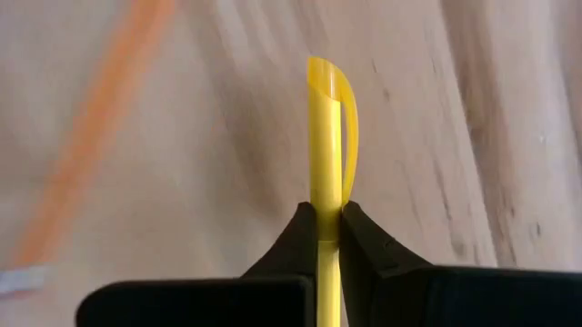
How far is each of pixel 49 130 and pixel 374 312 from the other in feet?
0.449

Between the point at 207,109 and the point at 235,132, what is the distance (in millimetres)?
14

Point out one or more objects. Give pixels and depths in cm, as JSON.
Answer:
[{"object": "yellow pen", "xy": [328, 136], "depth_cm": 9.9}]

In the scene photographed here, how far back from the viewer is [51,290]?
131 millimetres

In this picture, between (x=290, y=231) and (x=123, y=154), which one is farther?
(x=123, y=154)

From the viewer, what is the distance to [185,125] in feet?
0.387

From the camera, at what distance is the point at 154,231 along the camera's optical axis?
126mm

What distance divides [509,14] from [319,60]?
0.249ft

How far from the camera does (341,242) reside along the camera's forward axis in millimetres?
86

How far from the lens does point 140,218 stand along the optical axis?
125mm

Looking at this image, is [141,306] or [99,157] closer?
[141,306]

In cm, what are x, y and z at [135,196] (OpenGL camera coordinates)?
(-6.8, -1.4, -12.3)

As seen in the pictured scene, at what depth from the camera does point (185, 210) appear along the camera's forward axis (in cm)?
12.4

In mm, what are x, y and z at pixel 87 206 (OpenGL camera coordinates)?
(-89, -18, -124)

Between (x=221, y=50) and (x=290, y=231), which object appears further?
(x=221, y=50)

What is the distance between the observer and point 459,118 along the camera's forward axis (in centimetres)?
11.7

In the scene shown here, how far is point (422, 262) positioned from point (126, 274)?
0.415ft

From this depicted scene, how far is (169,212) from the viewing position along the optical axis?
0.125 m
